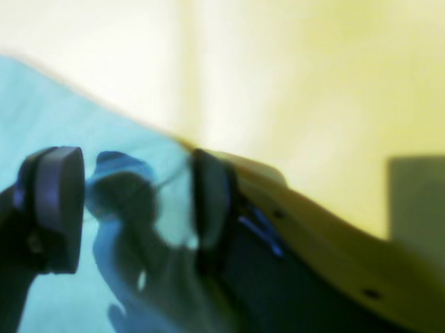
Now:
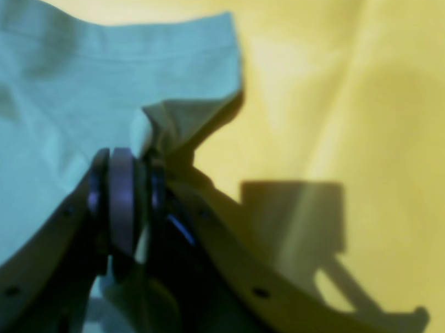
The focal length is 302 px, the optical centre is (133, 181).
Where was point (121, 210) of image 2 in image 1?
moved
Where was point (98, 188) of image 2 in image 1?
on the gripper
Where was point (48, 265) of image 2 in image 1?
on the gripper
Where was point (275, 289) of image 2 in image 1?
on the gripper
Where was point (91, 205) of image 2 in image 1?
on the gripper
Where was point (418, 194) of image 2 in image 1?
out of view
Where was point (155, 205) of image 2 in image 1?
on the gripper
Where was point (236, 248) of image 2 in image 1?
on the gripper
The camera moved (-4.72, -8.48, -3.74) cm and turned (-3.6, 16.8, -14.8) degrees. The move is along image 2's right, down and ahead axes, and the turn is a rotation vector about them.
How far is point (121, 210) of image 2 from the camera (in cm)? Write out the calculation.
In image 1: it moved, so can't triangulate
Depth by eye: about 9.0 cm
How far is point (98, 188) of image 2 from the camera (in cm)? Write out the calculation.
In image 1: it moves with the camera, so can't triangulate
Depth by eye: about 9.1 cm
